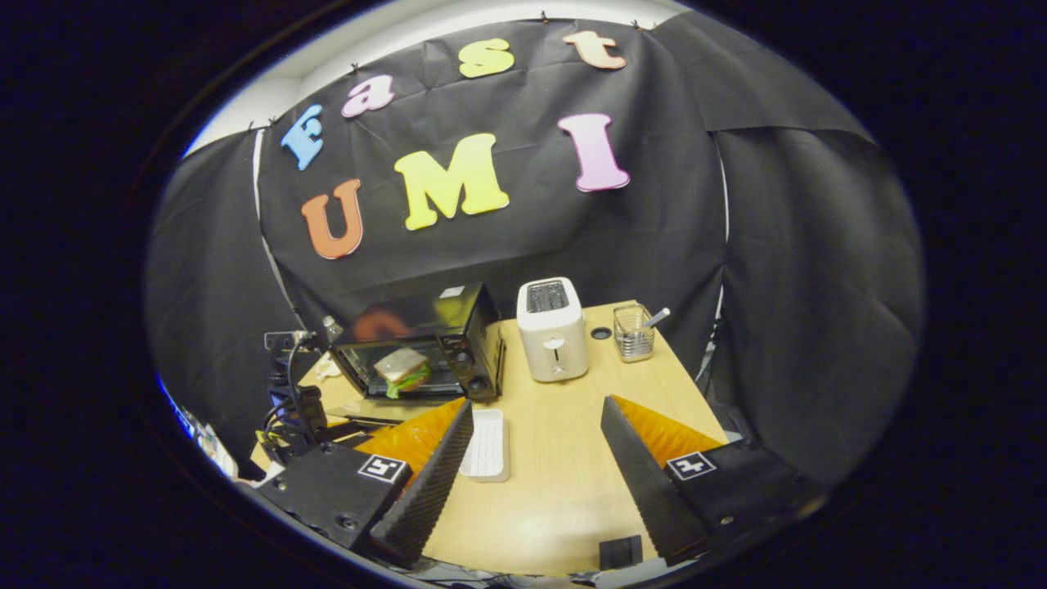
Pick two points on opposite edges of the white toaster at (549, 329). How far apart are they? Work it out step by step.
True span ≈ 11.3 cm
Edges: (521, 335), (583, 323)
Span in the image = √((583 − 521)² + (335 − 323)²) = 63 px
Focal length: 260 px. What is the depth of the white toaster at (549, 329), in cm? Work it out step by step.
Depth = focal length × true span ÷ span in the image = 260 × 11.3 ÷ 63 = 46.6 cm
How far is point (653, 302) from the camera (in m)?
0.85
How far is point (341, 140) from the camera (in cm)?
62.2
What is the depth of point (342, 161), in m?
0.67
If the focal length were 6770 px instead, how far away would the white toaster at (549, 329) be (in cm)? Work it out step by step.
Depth = focal length × true span ÷ span in the image = 6770 × 11.3 ÷ 63 = 1214.3 cm
